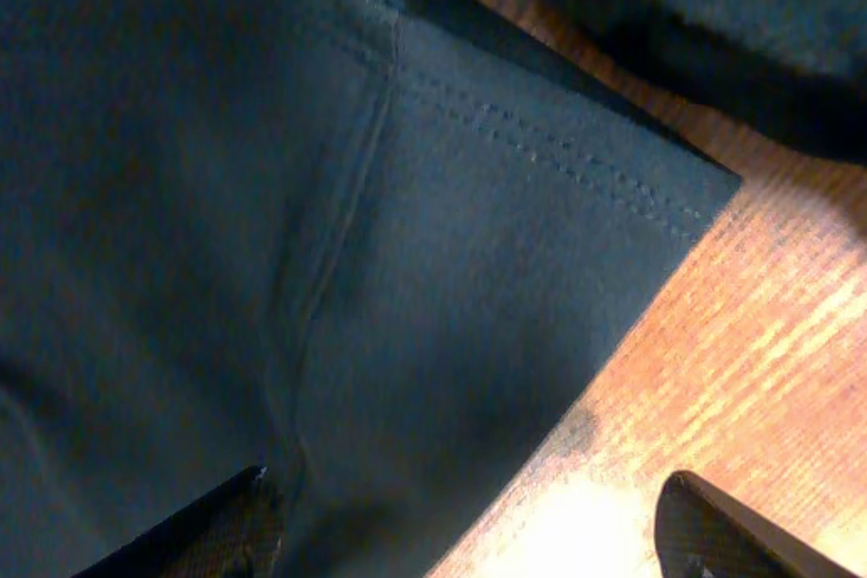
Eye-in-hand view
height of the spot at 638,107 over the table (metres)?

0.00 meters

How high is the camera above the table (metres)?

0.09 meters

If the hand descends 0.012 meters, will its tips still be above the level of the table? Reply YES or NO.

YES

